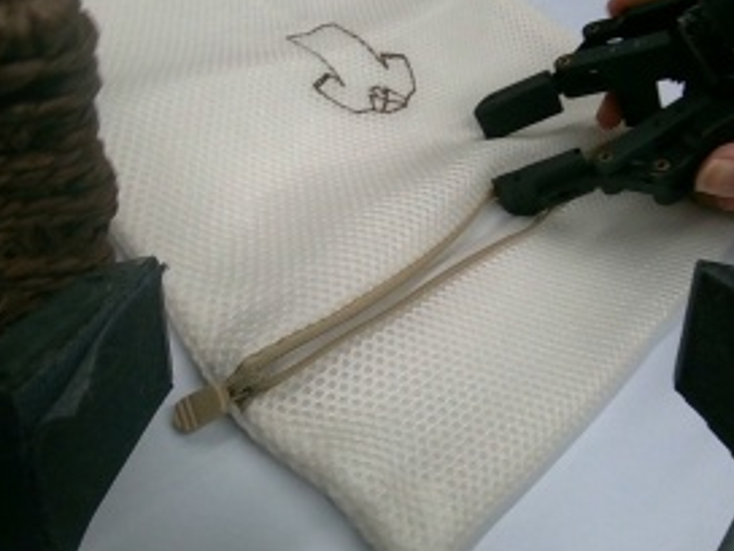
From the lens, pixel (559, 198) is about 259mm away.
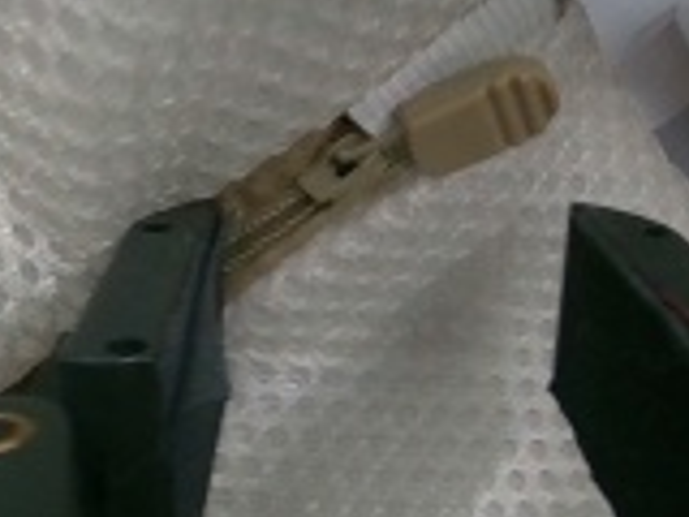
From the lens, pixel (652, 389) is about 82mm away.
